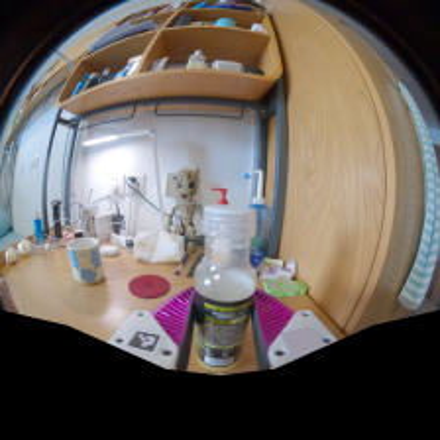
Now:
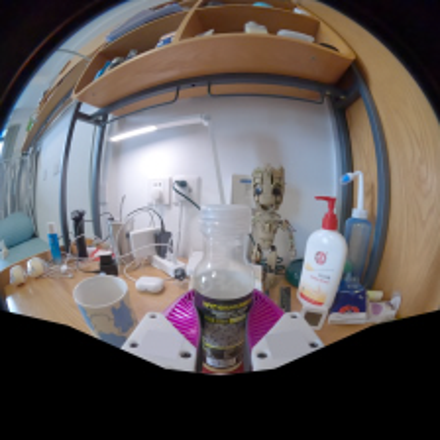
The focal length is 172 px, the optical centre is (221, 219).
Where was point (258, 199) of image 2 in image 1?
[180, 190]
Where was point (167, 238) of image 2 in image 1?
[121, 219]
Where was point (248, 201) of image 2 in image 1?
[175, 192]
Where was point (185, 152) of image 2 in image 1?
[136, 155]
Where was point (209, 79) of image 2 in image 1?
[157, 101]
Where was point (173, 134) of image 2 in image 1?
[129, 140]
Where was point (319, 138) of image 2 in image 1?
[240, 144]
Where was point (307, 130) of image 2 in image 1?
[230, 138]
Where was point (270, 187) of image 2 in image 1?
[187, 182]
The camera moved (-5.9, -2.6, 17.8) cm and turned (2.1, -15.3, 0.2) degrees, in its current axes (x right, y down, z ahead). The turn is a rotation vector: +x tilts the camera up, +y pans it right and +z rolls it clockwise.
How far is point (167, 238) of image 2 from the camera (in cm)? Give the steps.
Match in image 1: (121, 219)
Lens distortion: too large to triangulate
Estimated depth ≈ 42.8 cm
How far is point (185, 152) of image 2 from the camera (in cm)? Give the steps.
Match in image 1: (136, 155)
Lens distortion: too large to triangulate
Estimated depth ≈ 49.2 cm
